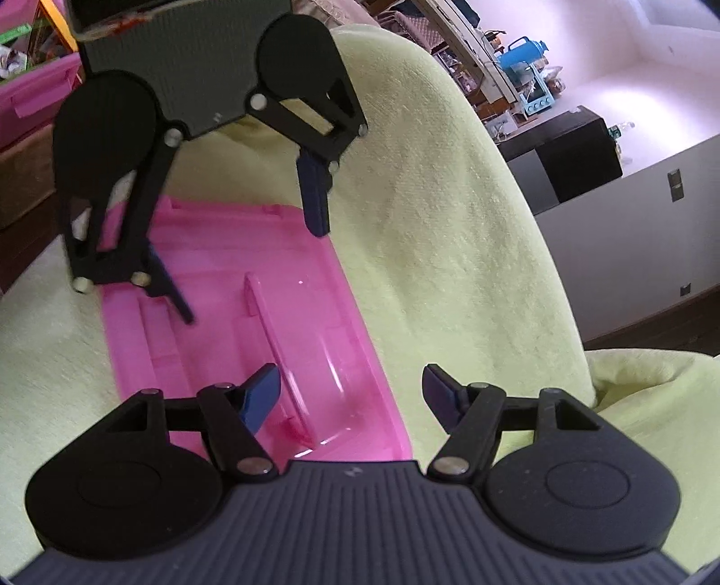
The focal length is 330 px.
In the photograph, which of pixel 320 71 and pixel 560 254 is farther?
pixel 560 254

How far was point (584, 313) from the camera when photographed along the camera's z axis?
64.97 inches

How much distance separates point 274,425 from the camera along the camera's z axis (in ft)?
0.606

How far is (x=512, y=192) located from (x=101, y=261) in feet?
0.991

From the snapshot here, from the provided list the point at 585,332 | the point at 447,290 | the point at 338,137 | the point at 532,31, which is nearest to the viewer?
the point at 338,137

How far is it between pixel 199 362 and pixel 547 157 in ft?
5.056

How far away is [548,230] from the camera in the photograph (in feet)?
4.695

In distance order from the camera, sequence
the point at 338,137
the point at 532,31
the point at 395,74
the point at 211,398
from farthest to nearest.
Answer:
1. the point at 532,31
2. the point at 395,74
3. the point at 338,137
4. the point at 211,398

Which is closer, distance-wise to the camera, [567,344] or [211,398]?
[211,398]

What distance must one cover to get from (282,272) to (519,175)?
56.58 inches

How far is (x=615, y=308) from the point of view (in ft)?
5.084

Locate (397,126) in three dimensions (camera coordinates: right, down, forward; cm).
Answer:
(3.5, -13.1, 24.5)

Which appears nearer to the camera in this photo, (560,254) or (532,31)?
(560,254)

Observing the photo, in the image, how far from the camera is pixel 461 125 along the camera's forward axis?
0.236m

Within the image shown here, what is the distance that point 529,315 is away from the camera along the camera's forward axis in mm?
338

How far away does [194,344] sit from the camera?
6.57 inches

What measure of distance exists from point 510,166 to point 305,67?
4.804 ft

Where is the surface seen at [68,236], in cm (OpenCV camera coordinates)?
(-11.0, -2.0, 9.3)

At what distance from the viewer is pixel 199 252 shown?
0.188 m

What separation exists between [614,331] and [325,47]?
7.533ft

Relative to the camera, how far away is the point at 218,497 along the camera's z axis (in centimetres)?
4.4

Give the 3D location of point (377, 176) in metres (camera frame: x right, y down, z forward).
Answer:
(0.020, -0.097, 0.277)

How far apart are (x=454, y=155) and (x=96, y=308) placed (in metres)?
0.272
